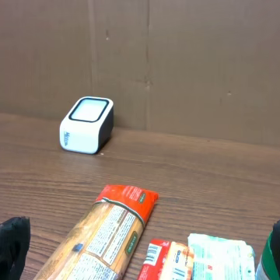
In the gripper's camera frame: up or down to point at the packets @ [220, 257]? down
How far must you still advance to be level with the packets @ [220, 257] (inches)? 4.9 inches
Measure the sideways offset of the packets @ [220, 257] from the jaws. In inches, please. right 2.9 inches
